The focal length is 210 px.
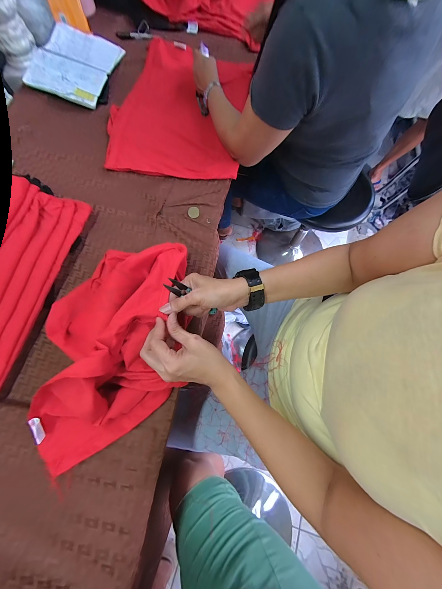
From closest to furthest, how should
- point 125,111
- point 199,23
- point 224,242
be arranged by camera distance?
point 125,111 < point 199,23 < point 224,242

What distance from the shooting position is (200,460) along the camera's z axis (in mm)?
563

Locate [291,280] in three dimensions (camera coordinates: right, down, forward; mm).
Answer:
(114, -23, 340)

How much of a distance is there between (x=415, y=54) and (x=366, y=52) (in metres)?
0.145

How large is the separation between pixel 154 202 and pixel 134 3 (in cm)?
72.1

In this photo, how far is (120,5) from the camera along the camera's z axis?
2.196 feet

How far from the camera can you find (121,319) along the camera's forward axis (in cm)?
31.8

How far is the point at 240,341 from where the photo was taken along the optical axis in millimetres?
1145

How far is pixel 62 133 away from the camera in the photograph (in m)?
0.564

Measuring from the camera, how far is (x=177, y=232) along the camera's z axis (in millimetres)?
484

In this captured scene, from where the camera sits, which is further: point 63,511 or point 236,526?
point 236,526

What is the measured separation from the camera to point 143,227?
1.589 ft

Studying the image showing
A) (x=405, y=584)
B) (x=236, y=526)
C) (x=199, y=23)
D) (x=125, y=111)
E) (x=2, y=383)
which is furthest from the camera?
(x=199, y=23)

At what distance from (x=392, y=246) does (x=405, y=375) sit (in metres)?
0.149

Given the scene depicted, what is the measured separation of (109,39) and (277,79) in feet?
2.319

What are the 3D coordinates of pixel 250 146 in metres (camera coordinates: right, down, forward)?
(0.069, -0.341, 0.481)

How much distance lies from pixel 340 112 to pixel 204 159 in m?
0.300

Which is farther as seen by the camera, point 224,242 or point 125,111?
point 224,242

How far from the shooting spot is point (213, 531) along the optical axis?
0.436 m

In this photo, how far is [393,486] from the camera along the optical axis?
0.607 ft

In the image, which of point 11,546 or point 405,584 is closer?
point 405,584

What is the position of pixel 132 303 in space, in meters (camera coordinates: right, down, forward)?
(-0.138, 0.014, 0.326)

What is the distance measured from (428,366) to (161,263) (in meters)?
0.357
